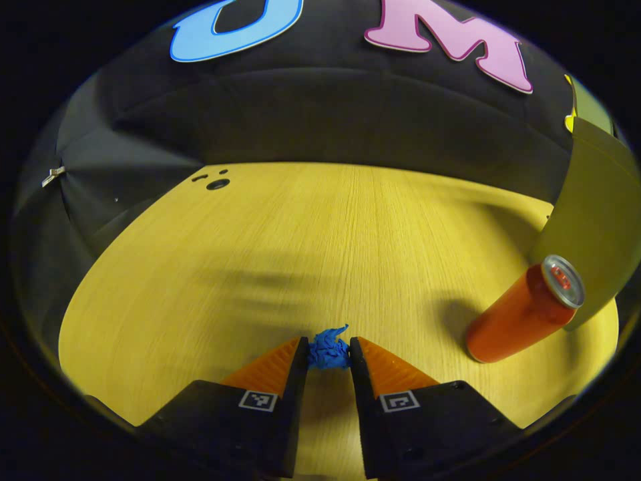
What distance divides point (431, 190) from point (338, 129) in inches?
9.22

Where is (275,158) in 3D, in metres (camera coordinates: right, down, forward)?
(-0.105, -0.215, 0.455)

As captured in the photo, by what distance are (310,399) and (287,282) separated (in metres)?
0.130

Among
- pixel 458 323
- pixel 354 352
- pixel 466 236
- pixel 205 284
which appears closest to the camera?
pixel 354 352

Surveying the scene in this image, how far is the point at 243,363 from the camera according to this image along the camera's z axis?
5.54 inches

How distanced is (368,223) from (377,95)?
273 mm

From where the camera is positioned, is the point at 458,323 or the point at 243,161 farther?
the point at 243,161

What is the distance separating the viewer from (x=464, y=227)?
11.56 inches

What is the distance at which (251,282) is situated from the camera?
209mm

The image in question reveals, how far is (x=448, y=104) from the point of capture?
0.269 meters

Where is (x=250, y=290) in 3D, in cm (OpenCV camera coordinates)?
(-7.1, 5.6, 20.1)

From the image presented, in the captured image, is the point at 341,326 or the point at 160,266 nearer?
the point at 341,326

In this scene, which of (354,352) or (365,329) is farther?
(365,329)

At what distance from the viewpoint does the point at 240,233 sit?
0.274 meters

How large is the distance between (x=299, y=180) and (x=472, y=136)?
1.256ft

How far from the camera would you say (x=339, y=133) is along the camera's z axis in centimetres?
38.0

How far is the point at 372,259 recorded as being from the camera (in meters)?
0.238

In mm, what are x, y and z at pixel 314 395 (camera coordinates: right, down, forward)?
(-5, 129, 118)

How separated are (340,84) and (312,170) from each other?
0.725ft

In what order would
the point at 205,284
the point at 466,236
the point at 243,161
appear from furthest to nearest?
the point at 243,161, the point at 466,236, the point at 205,284

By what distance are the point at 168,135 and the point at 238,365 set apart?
564mm

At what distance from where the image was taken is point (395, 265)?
9.10 inches

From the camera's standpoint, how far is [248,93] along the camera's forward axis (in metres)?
0.305
